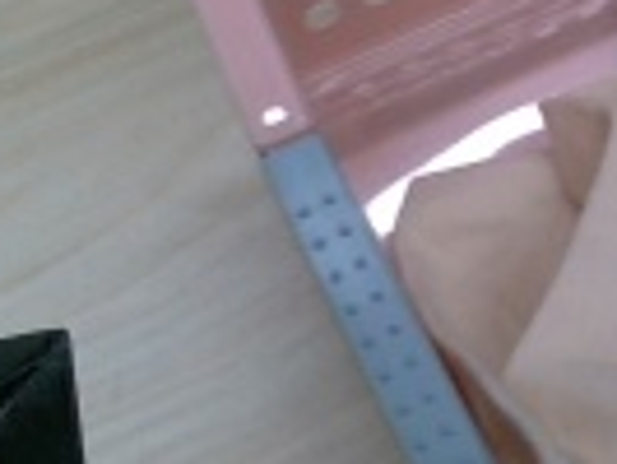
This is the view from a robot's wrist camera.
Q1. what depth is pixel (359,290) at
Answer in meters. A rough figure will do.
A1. ~0.16 meters

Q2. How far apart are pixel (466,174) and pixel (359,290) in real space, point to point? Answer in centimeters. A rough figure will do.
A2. ~8 centimeters

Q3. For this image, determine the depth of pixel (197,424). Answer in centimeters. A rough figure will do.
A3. ~24 centimeters

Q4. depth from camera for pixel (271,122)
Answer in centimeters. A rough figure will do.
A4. ~17 centimeters

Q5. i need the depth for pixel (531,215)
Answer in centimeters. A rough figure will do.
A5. ~23 centimeters

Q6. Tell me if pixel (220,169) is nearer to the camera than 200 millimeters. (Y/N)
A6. N

